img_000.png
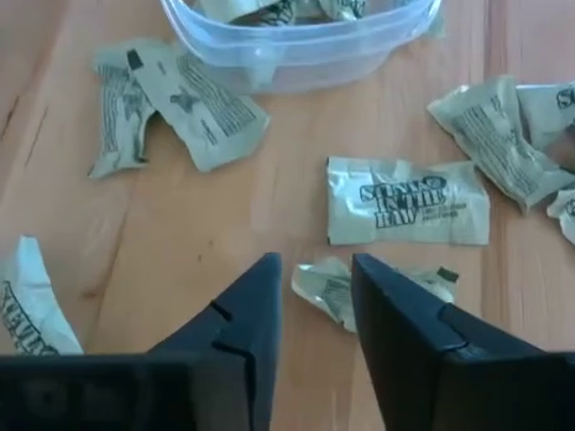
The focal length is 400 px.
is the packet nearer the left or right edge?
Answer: right
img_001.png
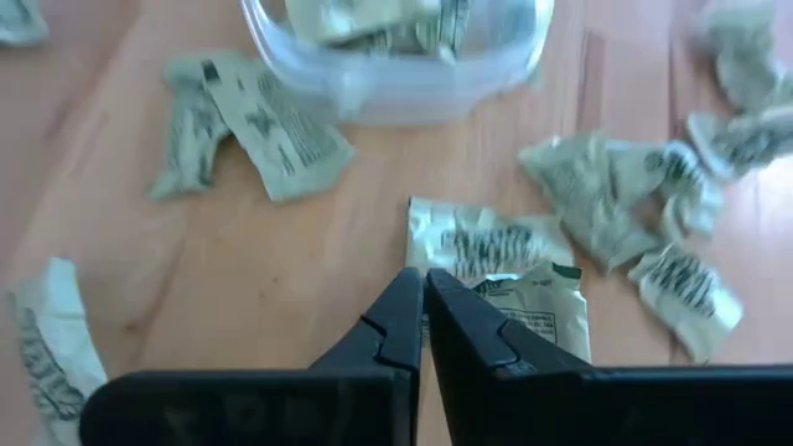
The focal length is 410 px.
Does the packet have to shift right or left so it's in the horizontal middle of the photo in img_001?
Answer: left
